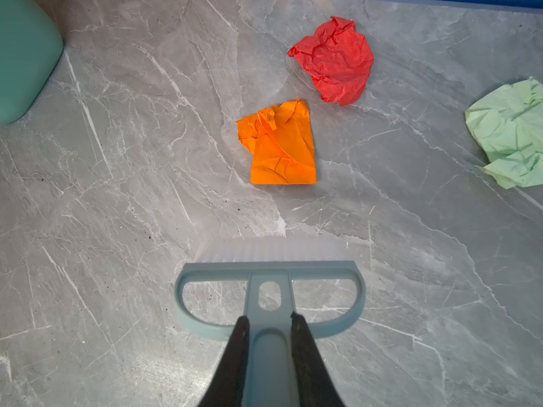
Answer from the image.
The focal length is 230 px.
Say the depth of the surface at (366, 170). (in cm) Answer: 27.4
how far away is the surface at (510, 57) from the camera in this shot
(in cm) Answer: 29.0
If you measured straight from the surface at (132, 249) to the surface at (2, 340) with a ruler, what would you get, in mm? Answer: 174
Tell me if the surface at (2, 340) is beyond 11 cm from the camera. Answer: Yes
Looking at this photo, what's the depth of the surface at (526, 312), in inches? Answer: 9.0
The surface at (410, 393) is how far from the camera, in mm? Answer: 223
